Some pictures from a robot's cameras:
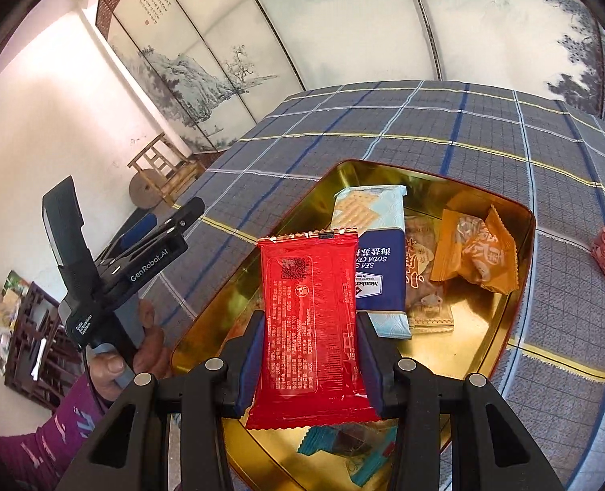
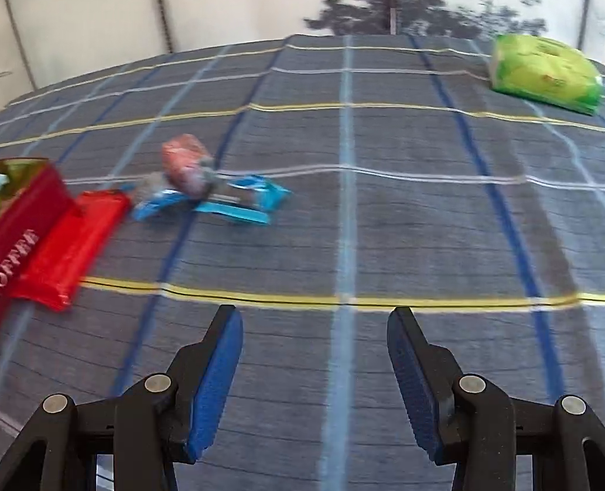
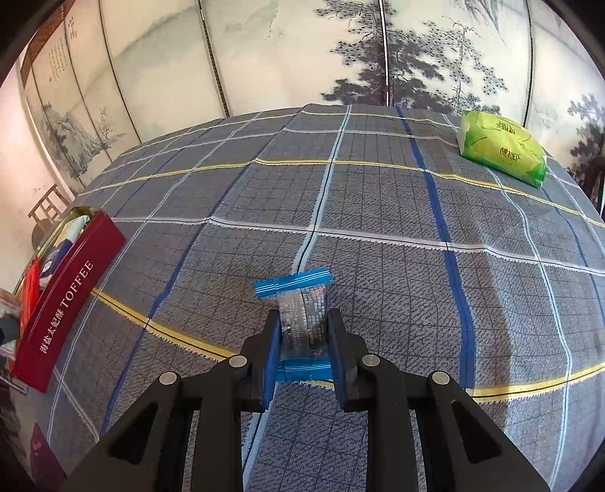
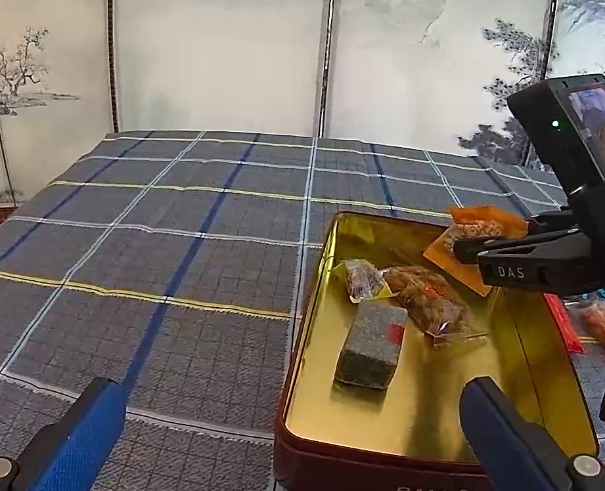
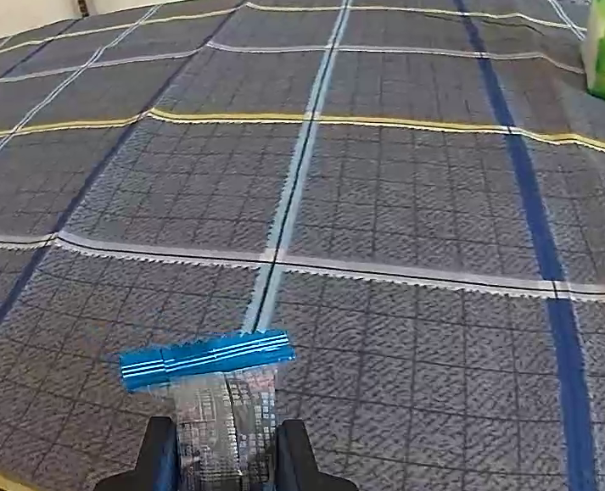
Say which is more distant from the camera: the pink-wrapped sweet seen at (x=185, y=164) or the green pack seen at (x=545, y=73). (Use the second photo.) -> the green pack
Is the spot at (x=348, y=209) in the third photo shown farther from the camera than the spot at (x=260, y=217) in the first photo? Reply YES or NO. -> NO
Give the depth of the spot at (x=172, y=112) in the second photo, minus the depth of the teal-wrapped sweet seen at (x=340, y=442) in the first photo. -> 26.6 centimetres
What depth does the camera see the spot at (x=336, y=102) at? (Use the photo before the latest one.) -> approximately 84.7 centimetres
